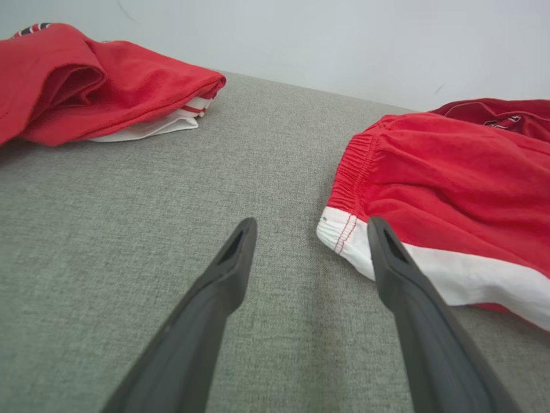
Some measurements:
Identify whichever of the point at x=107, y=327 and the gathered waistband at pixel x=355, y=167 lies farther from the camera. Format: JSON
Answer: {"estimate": "gathered waistband at pixel x=355, y=167"}
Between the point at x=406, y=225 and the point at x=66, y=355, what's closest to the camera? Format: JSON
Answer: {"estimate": "point at x=66, y=355"}
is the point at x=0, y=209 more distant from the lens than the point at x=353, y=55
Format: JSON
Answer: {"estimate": false}
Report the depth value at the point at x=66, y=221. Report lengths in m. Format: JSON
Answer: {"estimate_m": 0.152}
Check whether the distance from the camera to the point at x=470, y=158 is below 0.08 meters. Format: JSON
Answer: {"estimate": false}
